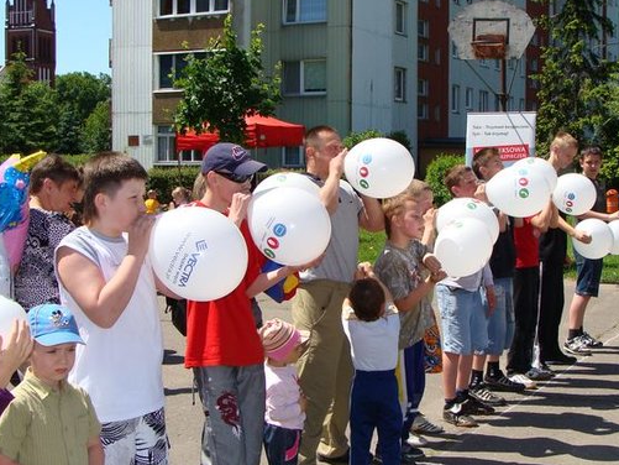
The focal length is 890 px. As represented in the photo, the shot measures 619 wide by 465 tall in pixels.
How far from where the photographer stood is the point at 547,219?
7896mm

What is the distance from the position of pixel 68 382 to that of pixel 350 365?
7.81 ft

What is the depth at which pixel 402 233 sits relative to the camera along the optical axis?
5.56m

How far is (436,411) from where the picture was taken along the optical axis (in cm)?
697

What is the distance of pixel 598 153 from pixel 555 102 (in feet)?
94.6

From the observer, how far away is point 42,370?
3.22 meters

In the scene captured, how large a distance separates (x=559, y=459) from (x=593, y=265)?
3850mm

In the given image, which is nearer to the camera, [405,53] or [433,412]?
[433,412]

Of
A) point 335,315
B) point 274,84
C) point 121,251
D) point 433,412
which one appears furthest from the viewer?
point 274,84

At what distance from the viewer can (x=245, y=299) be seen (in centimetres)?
417

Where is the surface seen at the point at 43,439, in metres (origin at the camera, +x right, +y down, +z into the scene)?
(-0.94, 0.73, 3.21)

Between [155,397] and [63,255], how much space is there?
27.0 inches

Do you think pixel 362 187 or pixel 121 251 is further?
pixel 362 187

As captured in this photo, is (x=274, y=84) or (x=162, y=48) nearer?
(x=274, y=84)

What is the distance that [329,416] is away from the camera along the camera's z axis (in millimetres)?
5701

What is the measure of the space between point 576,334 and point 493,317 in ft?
8.18

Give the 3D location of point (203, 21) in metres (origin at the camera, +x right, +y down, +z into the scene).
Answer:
(-4.01, -7.96, 34.00)

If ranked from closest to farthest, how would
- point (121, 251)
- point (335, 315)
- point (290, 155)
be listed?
point (121, 251), point (335, 315), point (290, 155)

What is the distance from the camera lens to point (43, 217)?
4779 millimetres

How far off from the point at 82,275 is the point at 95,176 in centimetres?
41

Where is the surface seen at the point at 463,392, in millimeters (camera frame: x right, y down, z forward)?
(1149, 1191, 6586)

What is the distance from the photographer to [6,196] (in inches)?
172

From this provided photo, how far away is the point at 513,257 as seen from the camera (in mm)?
7219
